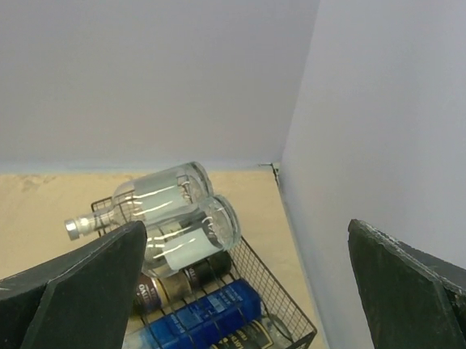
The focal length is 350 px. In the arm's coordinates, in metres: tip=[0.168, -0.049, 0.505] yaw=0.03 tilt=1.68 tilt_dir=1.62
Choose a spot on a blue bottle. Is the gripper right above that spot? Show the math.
Blue bottle: pixel (183, 333)
Going straight down, the gripper lands: below the picture
Offset right in the picture ≈ -0.052 m
Offset up in the picture ≈ 0.163 m
Picture right, in the arm's axes = (cos(yaw), sin(yaw)) = (cos(0.03), sin(0.03)) = (1.000, 0.030)
Picture up, in the arm's axes = (-sin(yaw), cos(yaw)) = (-0.030, 1.000)
Move = offset right · picture right + offset up · picture up = -0.052 · (1.000, 0.030) + 0.163 · (-0.030, 1.000) = (-0.057, 0.161) m
Target = tip + move = (0.168, -0.049) + (-0.057, 0.161) = (0.111, 0.112) m
Length of the move = √((-0.057)² + 0.161²) = 0.171 m
Lined up (within 0.02 m)? 0.171 ≥ 0.02, so no
